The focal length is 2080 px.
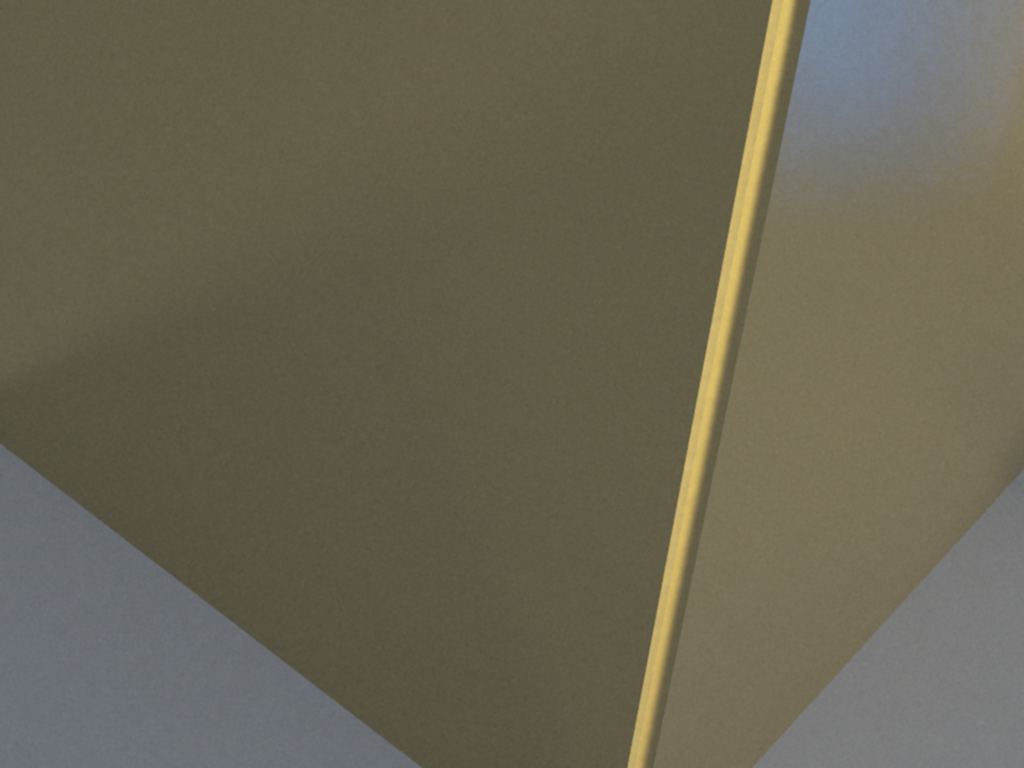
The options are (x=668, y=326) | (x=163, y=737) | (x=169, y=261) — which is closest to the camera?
(x=668, y=326)

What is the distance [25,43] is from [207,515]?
0.475 feet

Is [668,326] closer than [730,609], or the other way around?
[668,326]

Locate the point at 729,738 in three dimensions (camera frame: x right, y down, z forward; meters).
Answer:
(0.057, 0.093, 0.546)

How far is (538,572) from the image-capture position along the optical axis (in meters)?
0.48

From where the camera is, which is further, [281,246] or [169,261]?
[169,261]

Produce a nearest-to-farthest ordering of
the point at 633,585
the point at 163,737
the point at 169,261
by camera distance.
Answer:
the point at 633,585 < the point at 169,261 < the point at 163,737

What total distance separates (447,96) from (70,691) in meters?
0.26

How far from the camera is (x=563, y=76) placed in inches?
15.03

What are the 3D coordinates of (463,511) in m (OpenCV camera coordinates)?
(-0.011, 0.030, 0.488)

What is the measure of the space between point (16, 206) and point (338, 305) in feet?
0.41

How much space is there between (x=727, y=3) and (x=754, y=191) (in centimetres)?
3.9

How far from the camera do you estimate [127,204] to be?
0.51m

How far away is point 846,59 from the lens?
1.192 feet

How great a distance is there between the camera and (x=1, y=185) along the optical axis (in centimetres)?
55.2

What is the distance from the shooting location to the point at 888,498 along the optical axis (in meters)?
0.55

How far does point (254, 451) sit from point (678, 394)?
164 millimetres

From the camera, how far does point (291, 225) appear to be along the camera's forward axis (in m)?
0.47

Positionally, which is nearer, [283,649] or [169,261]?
[169,261]

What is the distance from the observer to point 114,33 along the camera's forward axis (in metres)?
0.47

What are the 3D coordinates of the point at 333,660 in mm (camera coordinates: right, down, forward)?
(-49, 77, 577)

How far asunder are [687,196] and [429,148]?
66 millimetres

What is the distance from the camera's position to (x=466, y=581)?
505 millimetres
